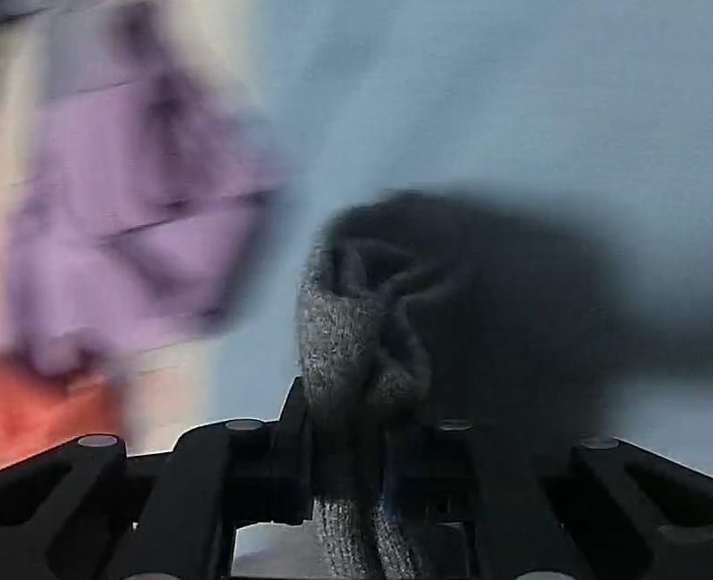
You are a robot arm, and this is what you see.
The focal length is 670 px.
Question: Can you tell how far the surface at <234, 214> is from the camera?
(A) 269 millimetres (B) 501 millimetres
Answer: (A)

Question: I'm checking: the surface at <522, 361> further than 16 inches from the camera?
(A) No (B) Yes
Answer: (A)

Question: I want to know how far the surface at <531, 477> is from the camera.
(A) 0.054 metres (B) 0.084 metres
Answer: (B)

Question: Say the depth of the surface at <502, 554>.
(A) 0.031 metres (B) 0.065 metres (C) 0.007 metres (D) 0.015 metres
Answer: (B)

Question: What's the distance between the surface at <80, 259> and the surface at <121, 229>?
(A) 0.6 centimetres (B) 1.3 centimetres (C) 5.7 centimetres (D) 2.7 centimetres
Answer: (C)

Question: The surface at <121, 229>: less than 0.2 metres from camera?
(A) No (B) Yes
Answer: (A)

